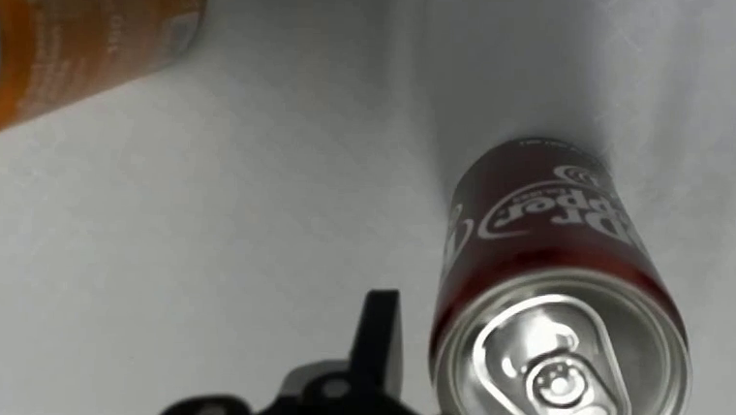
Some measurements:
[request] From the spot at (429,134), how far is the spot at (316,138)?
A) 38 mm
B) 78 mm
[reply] A
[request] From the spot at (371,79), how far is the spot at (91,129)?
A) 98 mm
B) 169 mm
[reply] A
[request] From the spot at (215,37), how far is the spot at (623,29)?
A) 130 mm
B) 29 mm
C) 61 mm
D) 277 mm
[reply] A
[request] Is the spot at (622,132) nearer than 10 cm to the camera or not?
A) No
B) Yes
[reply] A
